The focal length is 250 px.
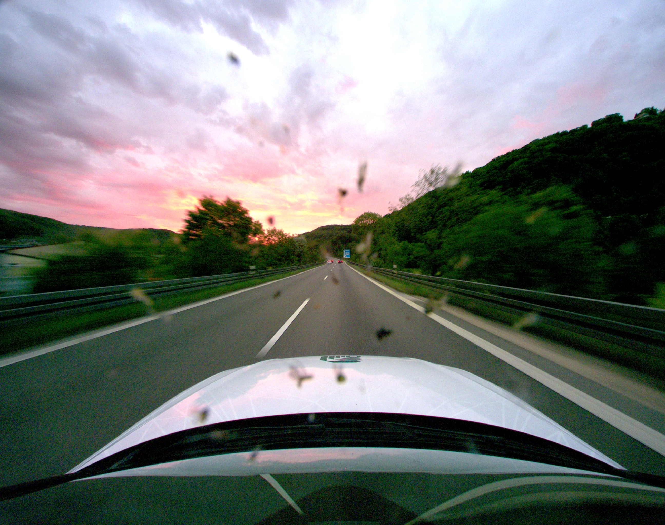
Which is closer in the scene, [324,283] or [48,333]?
[48,333]

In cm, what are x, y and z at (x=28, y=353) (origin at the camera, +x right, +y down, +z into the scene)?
(-536, 158, 432)

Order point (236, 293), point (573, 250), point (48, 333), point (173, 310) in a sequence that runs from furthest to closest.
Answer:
point (573, 250) → point (236, 293) → point (173, 310) → point (48, 333)

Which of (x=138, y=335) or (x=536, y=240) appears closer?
(x=138, y=335)

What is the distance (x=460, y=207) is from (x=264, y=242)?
40118 millimetres

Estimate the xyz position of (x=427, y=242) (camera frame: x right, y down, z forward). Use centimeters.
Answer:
(1300, -257, 3580)

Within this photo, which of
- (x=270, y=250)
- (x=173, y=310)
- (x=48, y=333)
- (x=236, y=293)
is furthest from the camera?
(x=270, y=250)

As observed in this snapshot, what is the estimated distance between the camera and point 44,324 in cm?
535

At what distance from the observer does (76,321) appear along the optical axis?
565cm

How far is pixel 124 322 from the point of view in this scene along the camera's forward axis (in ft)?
21.6

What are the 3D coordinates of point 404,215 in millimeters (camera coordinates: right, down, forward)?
(11420, -7510, 41871)

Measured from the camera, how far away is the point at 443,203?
33513mm

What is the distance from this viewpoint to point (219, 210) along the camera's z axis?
1121 inches

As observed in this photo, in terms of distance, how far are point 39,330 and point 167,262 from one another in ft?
44.4

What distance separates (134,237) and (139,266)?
136 centimetres

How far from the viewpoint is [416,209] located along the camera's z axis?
40895mm

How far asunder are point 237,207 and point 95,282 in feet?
74.1

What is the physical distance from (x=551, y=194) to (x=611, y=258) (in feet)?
28.2

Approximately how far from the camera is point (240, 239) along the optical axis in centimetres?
3049

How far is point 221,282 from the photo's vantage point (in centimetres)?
1306

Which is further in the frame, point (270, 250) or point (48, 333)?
point (270, 250)

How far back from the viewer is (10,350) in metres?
4.36

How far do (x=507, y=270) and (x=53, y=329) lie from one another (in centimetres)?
2200
